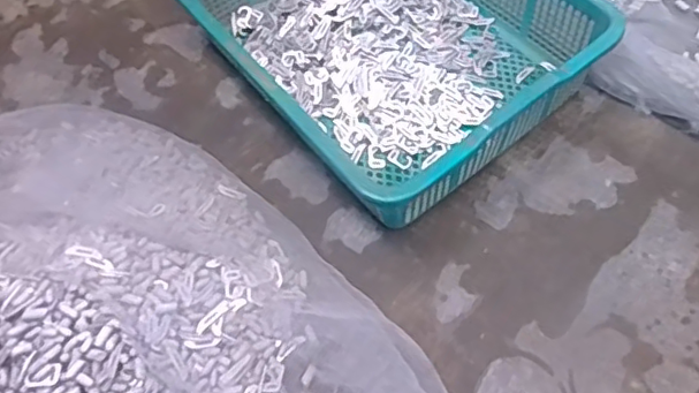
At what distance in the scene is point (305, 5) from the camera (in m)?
0.87

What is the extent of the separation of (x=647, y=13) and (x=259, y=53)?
53.7 centimetres

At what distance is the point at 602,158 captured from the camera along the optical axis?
773 mm

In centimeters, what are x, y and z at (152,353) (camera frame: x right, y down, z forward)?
(-18.1, 14.3, 64.4)

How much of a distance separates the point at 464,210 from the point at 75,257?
415 mm

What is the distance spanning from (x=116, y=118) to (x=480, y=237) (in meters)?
0.48

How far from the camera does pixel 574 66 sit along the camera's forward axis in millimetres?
697

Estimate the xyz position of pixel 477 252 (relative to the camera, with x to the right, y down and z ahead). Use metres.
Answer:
(0.143, 0.061, 0.732)

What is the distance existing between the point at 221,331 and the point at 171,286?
7.0 centimetres

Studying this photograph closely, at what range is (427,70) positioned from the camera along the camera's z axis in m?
0.83

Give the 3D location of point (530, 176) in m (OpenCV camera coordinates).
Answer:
(0.216, -0.024, 0.771)

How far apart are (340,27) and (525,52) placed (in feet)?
0.83

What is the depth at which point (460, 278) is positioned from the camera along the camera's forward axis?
718 millimetres

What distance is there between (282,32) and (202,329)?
41.2cm

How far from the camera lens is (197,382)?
0.65 meters

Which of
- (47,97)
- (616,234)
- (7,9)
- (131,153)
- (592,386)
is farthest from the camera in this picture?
(7,9)

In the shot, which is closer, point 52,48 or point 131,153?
point 131,153

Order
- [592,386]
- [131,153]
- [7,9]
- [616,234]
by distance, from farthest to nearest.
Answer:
[7,9]
[131,153]
[616,234]
[592,386]

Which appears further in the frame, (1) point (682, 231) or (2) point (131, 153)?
(2) point (131, 153)

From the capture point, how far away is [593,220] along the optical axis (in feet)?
2.41

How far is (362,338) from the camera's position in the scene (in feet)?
1.96

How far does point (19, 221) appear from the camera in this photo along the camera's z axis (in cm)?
70.9
